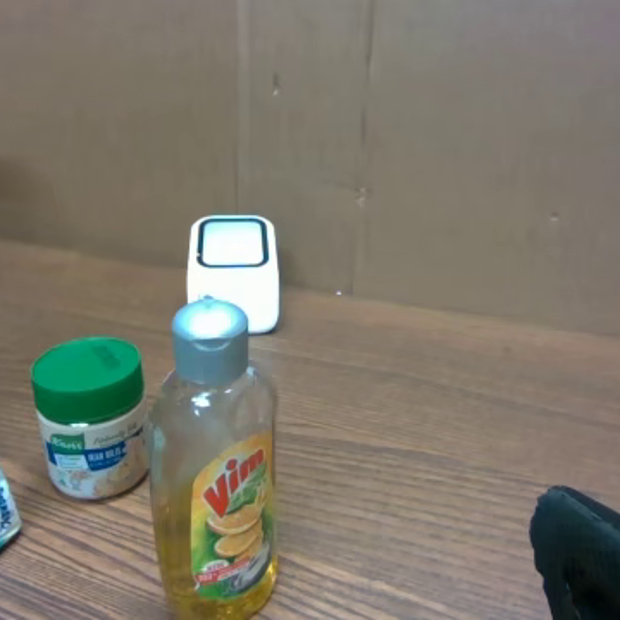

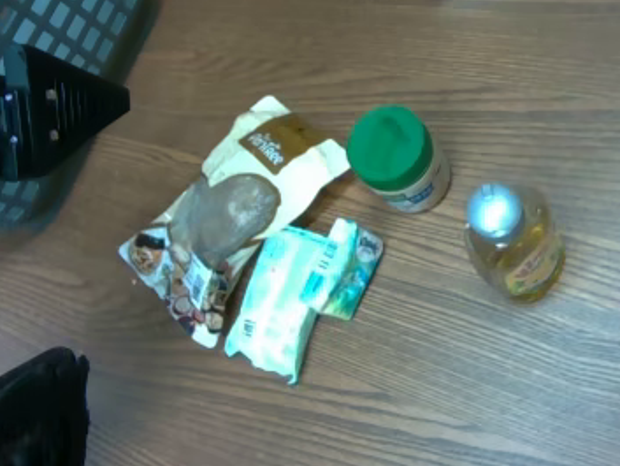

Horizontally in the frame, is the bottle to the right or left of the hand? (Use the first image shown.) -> Left.
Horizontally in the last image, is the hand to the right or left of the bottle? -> Left.
